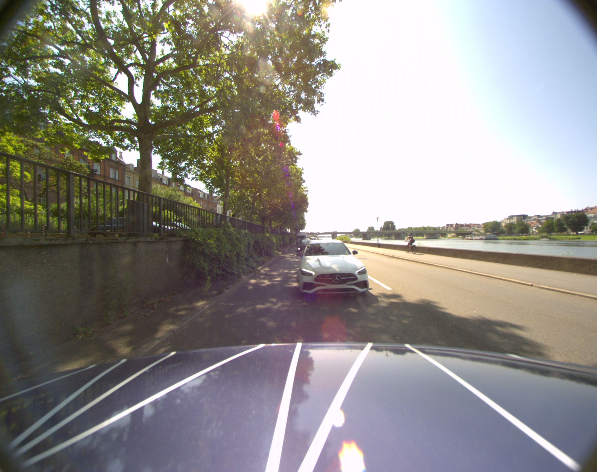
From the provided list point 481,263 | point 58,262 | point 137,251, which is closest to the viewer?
point 58,262

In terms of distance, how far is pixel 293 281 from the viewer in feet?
26.8

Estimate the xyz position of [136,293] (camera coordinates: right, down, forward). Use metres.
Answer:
(-3.28, 1.11, 4.20)

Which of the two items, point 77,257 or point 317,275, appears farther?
point 317,275

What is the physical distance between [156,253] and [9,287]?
241cm

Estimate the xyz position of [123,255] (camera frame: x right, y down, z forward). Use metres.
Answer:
(-3.30, 0.33, 3.92)

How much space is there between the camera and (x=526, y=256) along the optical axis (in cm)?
928

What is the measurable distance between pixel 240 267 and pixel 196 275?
3879mm

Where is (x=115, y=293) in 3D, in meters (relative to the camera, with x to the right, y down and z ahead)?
(-3.26, 0.97, 3.70)

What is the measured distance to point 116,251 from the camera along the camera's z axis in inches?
147

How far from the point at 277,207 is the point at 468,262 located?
26.5 m

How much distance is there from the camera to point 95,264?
134 inches

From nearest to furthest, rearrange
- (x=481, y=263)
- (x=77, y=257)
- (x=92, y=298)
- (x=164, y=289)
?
(x=77, y=257), (x=92, y=298), (x=164, y=289), (x=481, y=263)

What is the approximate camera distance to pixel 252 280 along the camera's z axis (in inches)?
334

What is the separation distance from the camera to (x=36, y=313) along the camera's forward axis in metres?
2.63

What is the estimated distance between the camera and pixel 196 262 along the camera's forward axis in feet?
20.1

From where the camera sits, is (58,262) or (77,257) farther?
(77,257)

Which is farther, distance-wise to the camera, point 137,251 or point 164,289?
point 164,289

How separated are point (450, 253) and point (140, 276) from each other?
1657cm

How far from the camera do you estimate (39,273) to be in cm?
267

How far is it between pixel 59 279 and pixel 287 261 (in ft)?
42.1

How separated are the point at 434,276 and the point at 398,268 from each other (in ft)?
7.08

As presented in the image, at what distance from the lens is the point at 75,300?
10.1ft
